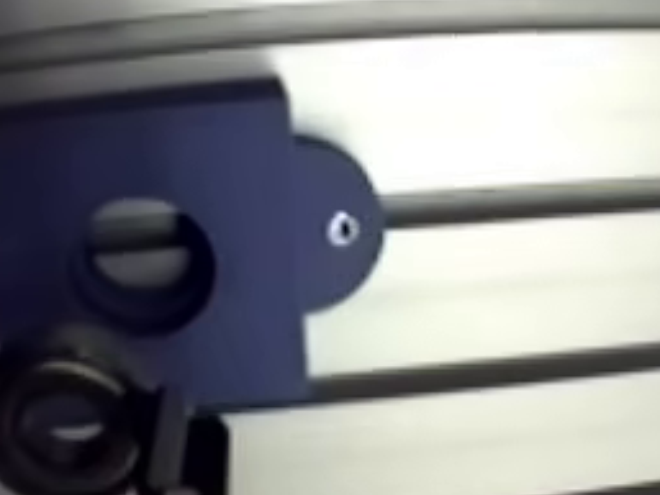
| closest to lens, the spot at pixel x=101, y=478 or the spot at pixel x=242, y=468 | the spot at pixel x=101, y=478 |
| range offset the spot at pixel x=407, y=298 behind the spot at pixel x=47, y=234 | 4.4 centimetres |
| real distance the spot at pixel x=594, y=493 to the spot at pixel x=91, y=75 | 19.9 centimetres |
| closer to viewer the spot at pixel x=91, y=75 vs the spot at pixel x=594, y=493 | the spot at pixel x=91, y=75 |
